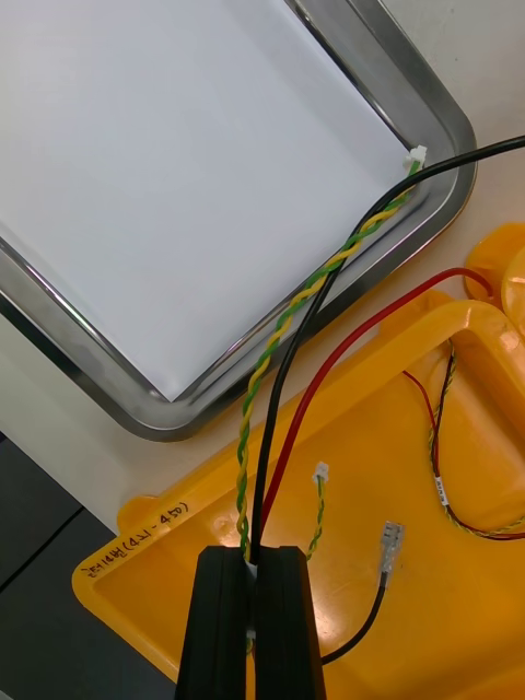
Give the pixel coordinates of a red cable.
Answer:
(361, 329)

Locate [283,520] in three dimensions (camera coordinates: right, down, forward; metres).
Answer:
(0.023, 0.128, 0.323)

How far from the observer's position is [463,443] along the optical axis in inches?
11.52

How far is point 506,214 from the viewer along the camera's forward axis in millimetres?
248

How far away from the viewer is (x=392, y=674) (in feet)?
1.199

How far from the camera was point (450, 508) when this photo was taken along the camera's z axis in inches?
12.01

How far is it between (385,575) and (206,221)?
0.289 m

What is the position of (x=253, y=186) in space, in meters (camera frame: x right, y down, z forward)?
(0.000, -0.095, 0.251)

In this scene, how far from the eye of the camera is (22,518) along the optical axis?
653 millimetres

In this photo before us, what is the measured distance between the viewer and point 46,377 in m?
0.306

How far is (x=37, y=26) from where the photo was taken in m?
0.233

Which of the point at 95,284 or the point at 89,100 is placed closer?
the point at 89,100

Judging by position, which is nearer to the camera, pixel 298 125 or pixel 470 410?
pixel 298 125

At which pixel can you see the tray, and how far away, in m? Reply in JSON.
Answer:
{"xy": [443, 111], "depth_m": 0.204}

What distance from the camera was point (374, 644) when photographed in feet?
1.169

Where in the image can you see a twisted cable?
(286, 316)

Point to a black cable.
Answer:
(459,161)

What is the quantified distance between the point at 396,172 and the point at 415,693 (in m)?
0.424

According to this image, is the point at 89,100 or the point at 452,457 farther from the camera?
the point at 452,457

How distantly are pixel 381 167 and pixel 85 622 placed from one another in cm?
83.0

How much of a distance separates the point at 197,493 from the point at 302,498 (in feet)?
0.330
